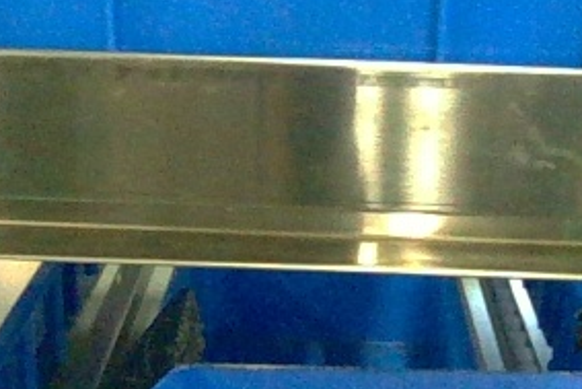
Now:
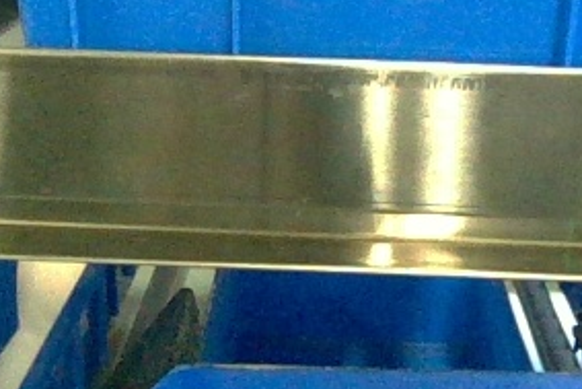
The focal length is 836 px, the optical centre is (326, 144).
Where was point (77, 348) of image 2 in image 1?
[28, 347]
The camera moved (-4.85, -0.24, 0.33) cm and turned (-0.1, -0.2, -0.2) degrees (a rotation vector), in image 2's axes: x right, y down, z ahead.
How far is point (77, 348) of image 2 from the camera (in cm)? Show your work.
In image 1: (28, 347)
Lens distortion: small
Without the rotation = (28, 347) rotated by (0.1, 0.2, 0.2) degrees = (31, 344)
Shift in x = 31 - 77 = -46 px
Pixels from centre = 31 - 326 = -295 px
Depth = (focal length · move right - pixels from centre · move ahead) / shift = (836 · (-4.85) - (-295) · 0.33) / (-46) = (-4054.6 - (-97.35)) / (-46) = -3957.25 / (-46) = 86.0 cm
